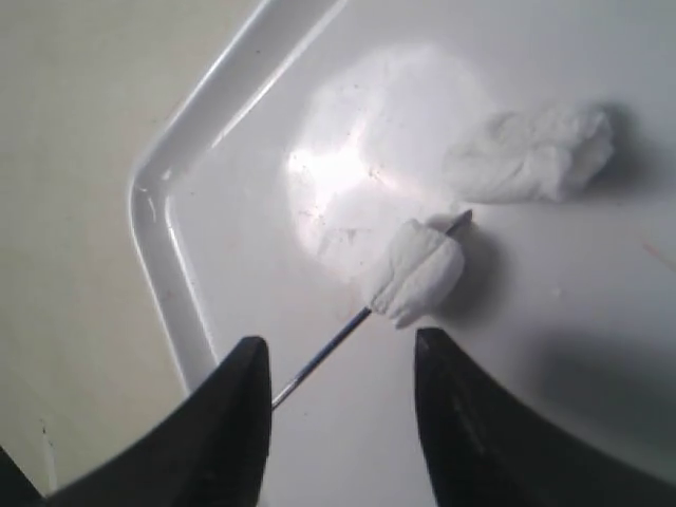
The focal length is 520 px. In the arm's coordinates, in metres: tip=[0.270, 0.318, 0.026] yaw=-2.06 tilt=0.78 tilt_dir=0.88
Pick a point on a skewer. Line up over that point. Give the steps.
Skewer: pixel (335, 343)
Spot straight below the gripper: (433, 332)
Error right in the image ≈ -0.036 m
Error up in the image ≈ -0.015 m
Image right, in the arm's axes = (cos(yaw), sin(yaw)) = (cos(-2.06), sin(-2.06)) = (-0.470, -0.883)
Image up, in the arm's axes = (-sin(yaw), cos(yaw)) = (0.883, -0.470)
Move = error right · image right + error up · image up = -0.036 · (-0.470, -0.883) + (-0.015) · (0.883, -0.470) = (0.004, 0.039) m
Goal = tip + move = (0.270, 0.318) + (0.004, 0.039) = (0.274, 0.357) m
Length of the move = √(0.004² + 0.039²) = 0.039 m
Lined up before the move (within 0.02 m)? 0.039 ≥ 0.02, so no
